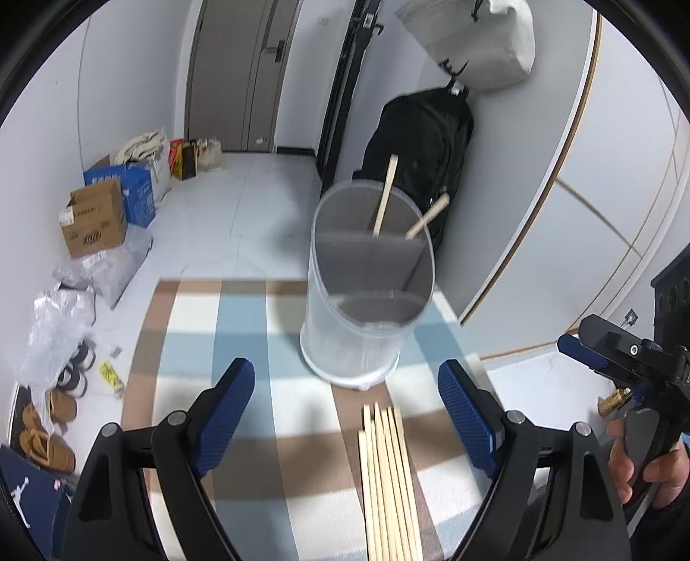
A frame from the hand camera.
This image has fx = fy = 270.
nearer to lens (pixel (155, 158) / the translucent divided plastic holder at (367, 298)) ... the translucent divided plastic holder at (367, 298)
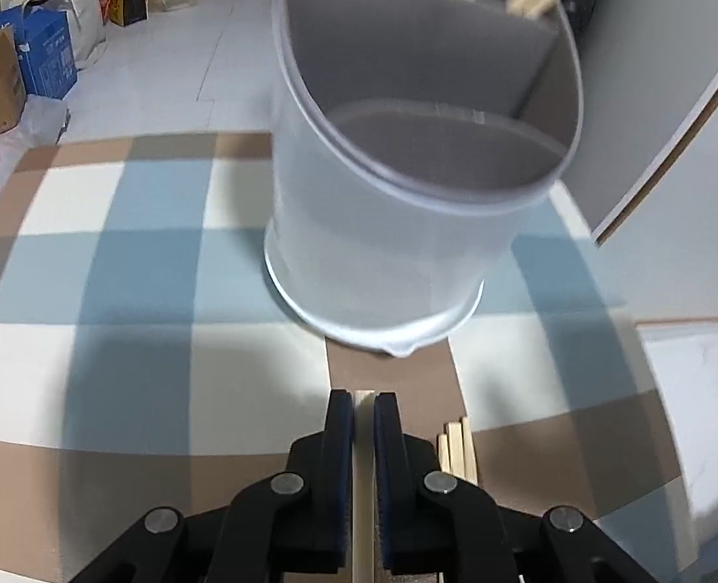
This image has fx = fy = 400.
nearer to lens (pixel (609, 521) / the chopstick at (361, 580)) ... the chopstick at (361, 580)
